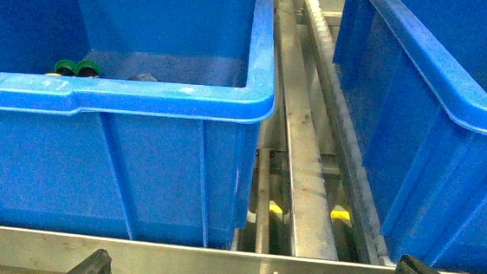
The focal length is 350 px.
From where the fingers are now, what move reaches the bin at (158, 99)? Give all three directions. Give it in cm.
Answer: 4.3cm left, then 1.3cm up, then 12.1cm forward
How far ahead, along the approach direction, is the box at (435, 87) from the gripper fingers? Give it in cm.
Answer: approx. 15.0cm
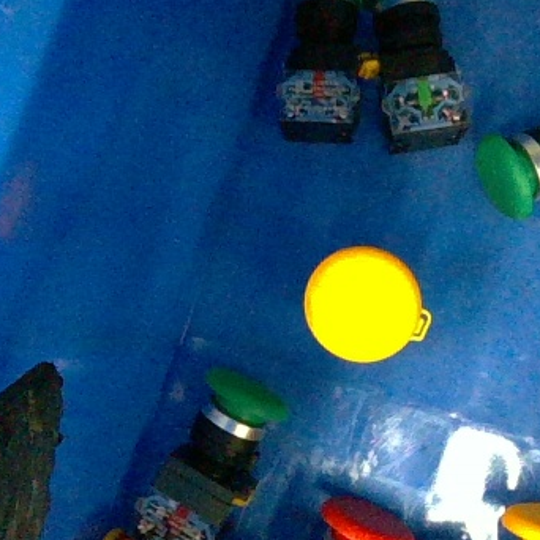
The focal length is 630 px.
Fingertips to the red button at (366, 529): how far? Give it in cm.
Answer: approx. 15.9cm
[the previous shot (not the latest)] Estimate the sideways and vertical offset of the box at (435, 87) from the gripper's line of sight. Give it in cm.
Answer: 13.5cm right, then 1.3cm up
